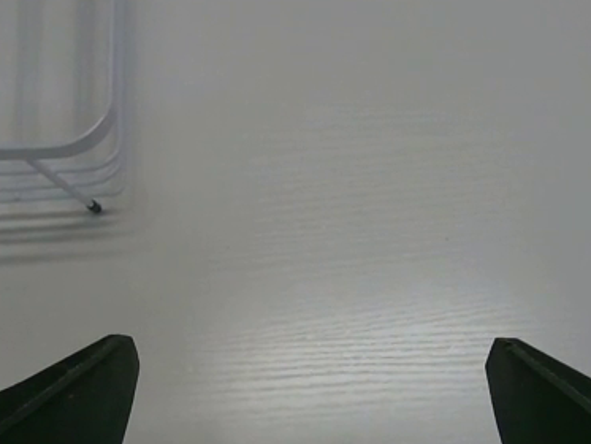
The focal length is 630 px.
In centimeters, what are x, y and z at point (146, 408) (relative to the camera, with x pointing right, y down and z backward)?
(-7.3, 9.1, -30.3)

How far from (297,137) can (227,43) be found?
7.1 cm

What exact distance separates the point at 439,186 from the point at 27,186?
0.223 meters

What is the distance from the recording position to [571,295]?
0.332 meters

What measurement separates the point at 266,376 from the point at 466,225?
13.6 centimetres

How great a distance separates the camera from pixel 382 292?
328 mm

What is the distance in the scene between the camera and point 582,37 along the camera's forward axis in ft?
1.272

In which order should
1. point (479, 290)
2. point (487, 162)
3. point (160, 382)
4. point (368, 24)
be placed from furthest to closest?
1. point (368, 24)
2. point (487, 162)
3. point (479, 290)
4. point (160, 382)

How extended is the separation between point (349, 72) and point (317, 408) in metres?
0.192

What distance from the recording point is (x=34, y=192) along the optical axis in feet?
1.103

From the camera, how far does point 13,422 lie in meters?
0.091

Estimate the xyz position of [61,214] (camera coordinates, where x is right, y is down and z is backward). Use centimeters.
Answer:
(-12.3, -0.3, -33.3)

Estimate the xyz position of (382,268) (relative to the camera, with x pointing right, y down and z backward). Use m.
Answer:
(0.047, 0.025, -0.332)

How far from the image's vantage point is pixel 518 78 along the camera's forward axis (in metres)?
0.375

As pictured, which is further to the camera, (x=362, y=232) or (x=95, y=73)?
(x=95, y=73)

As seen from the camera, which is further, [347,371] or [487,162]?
[487,162]

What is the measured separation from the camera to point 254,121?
356 millimetres

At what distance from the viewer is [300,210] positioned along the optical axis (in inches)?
13.40

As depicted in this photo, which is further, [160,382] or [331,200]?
[331,200]

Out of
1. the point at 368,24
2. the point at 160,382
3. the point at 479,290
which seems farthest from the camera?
the point at 368,24

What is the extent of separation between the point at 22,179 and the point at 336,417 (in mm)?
207

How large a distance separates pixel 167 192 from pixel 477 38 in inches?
8.20

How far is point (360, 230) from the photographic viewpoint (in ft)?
1.110
